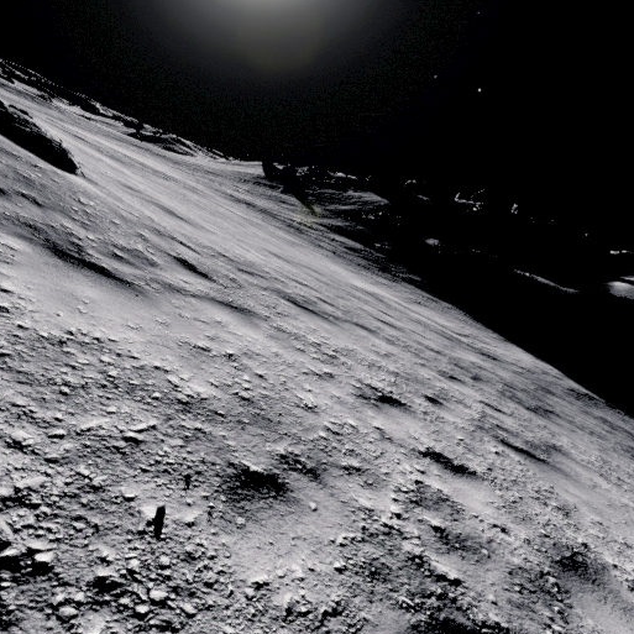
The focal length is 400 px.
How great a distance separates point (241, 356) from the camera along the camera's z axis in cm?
361

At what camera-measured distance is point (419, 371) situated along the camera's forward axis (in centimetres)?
723

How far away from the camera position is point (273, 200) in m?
36.7

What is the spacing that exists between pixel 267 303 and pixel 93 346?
3795mm

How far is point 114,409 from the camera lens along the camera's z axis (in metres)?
2.11

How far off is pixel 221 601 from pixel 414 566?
118cm

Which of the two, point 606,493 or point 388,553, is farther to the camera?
point 606,493

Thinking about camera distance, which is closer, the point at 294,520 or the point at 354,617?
the point at 354,617

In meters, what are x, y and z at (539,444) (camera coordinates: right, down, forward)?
(3.61, 2.04, 6.51)

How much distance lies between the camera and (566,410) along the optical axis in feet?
39.7

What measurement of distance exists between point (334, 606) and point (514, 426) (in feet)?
20.0

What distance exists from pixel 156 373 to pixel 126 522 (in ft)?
3.80

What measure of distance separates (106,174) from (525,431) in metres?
10.4

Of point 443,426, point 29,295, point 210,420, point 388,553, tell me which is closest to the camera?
point 388,553

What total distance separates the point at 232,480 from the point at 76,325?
149 cm

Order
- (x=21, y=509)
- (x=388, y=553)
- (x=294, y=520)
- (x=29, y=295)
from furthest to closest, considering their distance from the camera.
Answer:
(x=29, y=295) > (x=388, y=553) > (x=294, y=520) > (x=21, y=509)

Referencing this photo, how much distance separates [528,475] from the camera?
474 cm

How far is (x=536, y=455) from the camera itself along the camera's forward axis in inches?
227

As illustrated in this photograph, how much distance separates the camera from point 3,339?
2148mm

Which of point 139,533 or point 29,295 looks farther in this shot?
point 29,295

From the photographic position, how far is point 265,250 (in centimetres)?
1262

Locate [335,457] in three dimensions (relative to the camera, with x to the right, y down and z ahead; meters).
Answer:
(0.13, 0.98, 2.86)

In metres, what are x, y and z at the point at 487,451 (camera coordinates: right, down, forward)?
(2.04, 1.59, 4.81)
